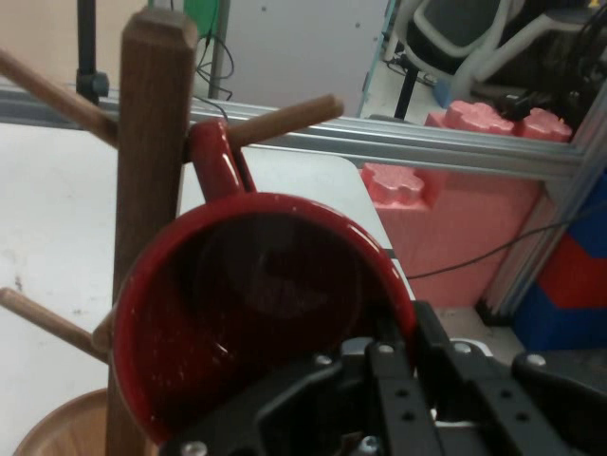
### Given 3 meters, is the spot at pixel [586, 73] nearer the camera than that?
Yes.

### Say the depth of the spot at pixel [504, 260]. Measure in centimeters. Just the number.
136.1

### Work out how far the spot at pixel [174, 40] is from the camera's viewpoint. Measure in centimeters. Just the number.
18.6

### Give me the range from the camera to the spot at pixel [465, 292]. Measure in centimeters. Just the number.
142.9

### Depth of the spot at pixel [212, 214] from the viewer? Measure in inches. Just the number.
6.5

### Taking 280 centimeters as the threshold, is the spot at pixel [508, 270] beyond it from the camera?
No.

